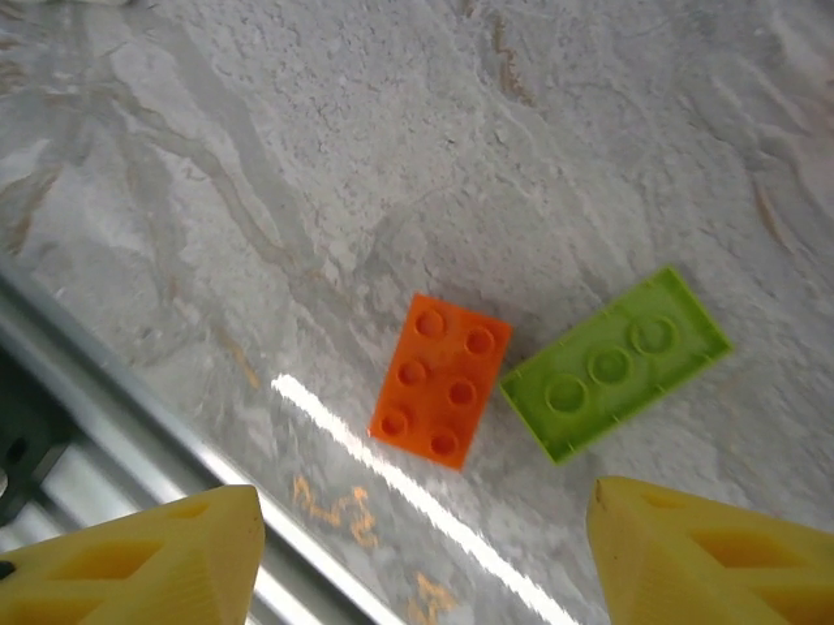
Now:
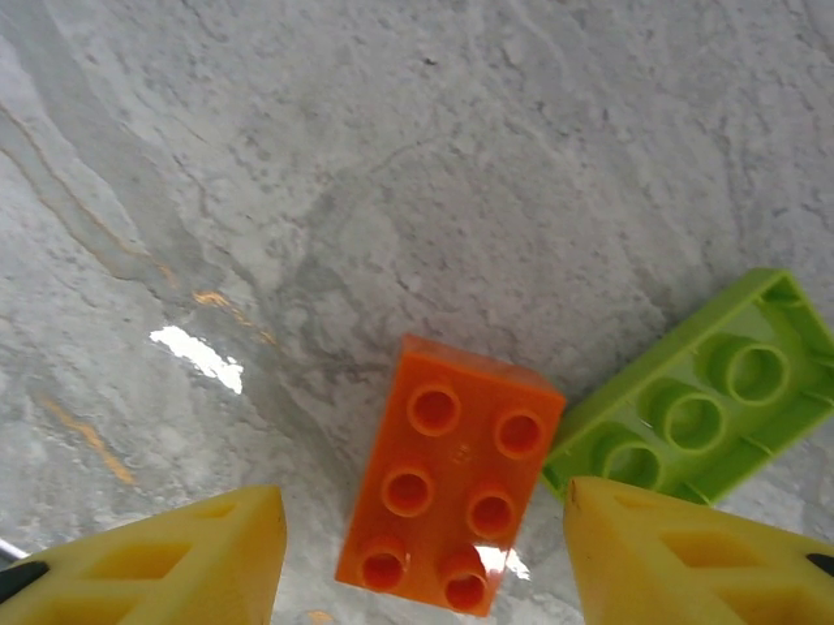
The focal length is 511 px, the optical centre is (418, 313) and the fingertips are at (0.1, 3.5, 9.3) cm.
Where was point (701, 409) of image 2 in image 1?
[618, 359]
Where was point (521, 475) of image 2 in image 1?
[480, 369]
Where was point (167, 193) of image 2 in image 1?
[298, 214]
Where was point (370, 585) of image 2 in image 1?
[386, 434]
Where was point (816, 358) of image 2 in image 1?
[704, 330]
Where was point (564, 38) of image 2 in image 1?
[534, 126]
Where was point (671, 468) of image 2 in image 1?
[594, 396]
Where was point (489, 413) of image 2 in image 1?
[461, 329]
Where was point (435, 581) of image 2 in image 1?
[425, 436]
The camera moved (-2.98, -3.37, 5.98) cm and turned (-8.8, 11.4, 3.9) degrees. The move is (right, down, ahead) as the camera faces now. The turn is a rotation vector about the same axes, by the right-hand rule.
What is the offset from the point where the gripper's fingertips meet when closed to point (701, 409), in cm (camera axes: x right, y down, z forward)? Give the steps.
Same point in image 1: (618, 359)
Lens distortion: small
Without the rotation = (618, 359) rotated by (8.8, -11.4, -3.9) degrees = (508, 270)
Parallax in x = 508 - 701 = -193 px
Pixels from centre = 508 - 418 = 90 px
Depth = (focal length × move right - pixels from centre × move ahead) / parallax = (511 × (-2.98) - 90 × 5.98) / (-193) = (-1522.78 - 538.2) / (-193) = -2060.98 / (-193) = 10.7 cm
Right of the camera = (x - centre x) × depth / focal length = (701 - 418) × 10.7 / 511 = 5.9 cm
Down from the camera = (y - centre y) × depth / focal length = (409 - 313) × 10.7 / 511 = 2.0 cm
From the fingertips = (right, down, depth) - fingertips = (5.9, 2.0, 10.7) - (0.1, 3.5, 9.3) = (5.8, -1.5, 1.4) cm
If I closed now, would that point be between the fingertips? no
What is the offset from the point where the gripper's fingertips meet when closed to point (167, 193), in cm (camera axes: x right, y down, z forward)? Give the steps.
Same point in image 1: (298, 214)
Lens distortion: small
Without the rotation = (298, 214) rotated by (8.8, -11.4, -3.9) degrees = (165, 132)
Parallax in y = 132 - 193 = -61 px
Pixels from centre = 132 - 313 = -181 px
Depth = (focal length × move down - pixels from centre × move ahead) / parallax = (511 × (-3.37) - (-181) × 5.98) / (-61) = (-1722.07 - (-1082.38)) / (-61) = -639.69 / (-61) = 10.5 cm
Right of the camera = (x - centre x) × depth / focal length = (167 - 418) × 10.5 / 511 = -5.2 cm
Down from the camera = (y - centre y) × depth / focal length = (193 - 313) × 10.5 / 511 = -2.5 cm
From the fingertips = (right, down, depth) - fingertips = (-5.2, -2.5, 10.5) - (0.1, 3.5, 9.3) = (-5.3, -6.0, 1.2) cm
If I closed now, would that point be between the fingertips? no
